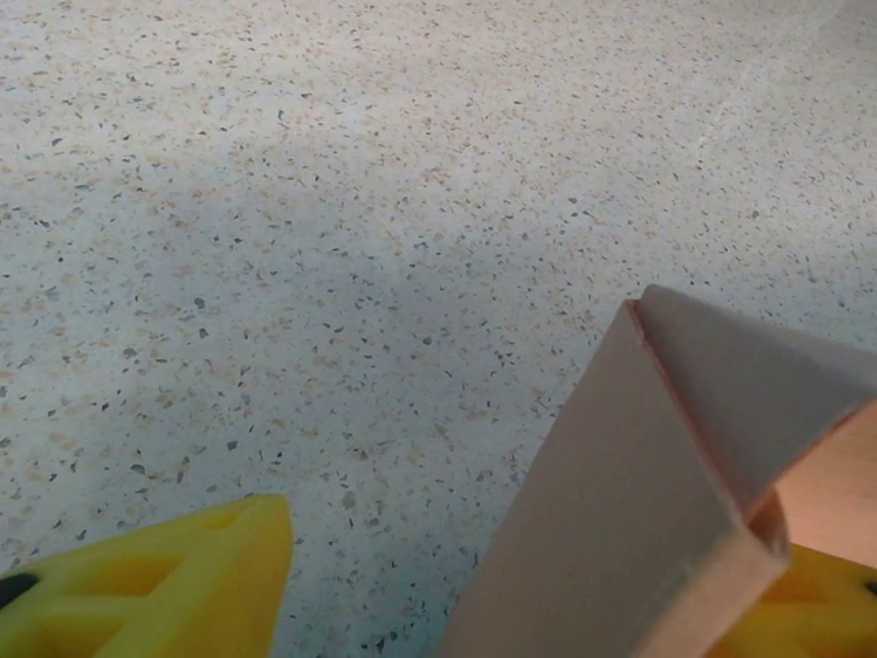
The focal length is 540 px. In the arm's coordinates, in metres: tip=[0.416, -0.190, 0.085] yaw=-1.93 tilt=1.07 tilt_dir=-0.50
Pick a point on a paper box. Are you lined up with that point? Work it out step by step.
Paper box: pixel (714, 431)
Spot straight below the gripper: (383, 582)
Gap right in the picture: about 0.013 m
Gap up in the picture: about -0.003 m
Picture right, in the arm's axes = (cos(yaw), sin(yaw)) = (cos(-1.93), sin(-1.93)) = (-0.352, -0.936)
Picture up, in the arm's axes = (-sin(yaw), cos(yaw)) = (0.936, -0.352)
Move = gap right * picture right + gap up * picture up = 0.013 * (-0.352, -0.936) + (-0.003) * (0.936, -0.352) = (-0.007, -0.011) m
Target = tip + move = (0.416, -0.190) + (-0.007, -0.011) = (0.409, -0.201) m
Distance to move = sqrt((-0.007)^2 + (-0.011)^2) = 0.013 m
Lined up (within 0.02 m)? 0.013 < 0.02, so yes
